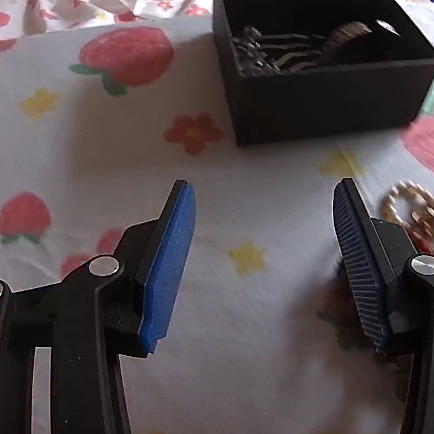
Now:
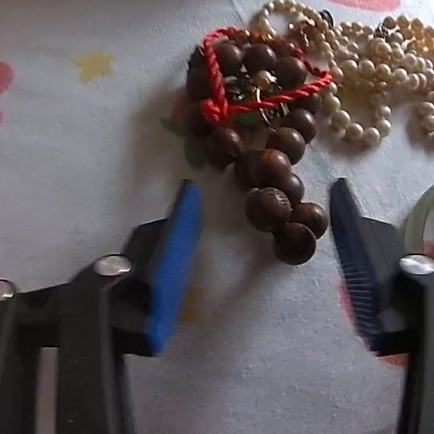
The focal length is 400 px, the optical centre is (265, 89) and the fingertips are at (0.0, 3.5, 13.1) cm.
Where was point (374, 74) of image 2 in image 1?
out of view
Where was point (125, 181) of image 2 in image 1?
[290, 367]
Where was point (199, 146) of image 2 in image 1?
[348, 333]
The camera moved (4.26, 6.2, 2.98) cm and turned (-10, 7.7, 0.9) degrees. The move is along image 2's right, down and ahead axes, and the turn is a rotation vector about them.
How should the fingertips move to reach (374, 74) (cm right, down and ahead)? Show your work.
Same point in image 1: out of view, so can't triangulate
Depth by eye ≈ 17.7 cm
Right of the camera ≈ 5.0 cm
Down from the camera ≈ -0.7 cm
From the fingertips = (right, down, depth) - fingertips = (5.0, -0.7, 17.7) - (0.0, 3.5, 13.1) = (5.0, -4.2, 4.6) cm
If I closed now, would that point be between the fingertips? no
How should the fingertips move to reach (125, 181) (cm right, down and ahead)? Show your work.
Same point in image 1: (290, 367)
Lens distortion: too large to triangulate
Depth by eye ≈ 13.6 cm
Right of the camera ≈ -5.1 cm
Down from the camera ≈ 3.3 cm
From the fingertips = (right, down, depth) - fingertips = (-5.1, 3.3, 13.6) - (0.0, 3.5, 13.1) = (-5.1, -0.2, 0.5) cm
If I closed now, would that point be between the fingertips? no
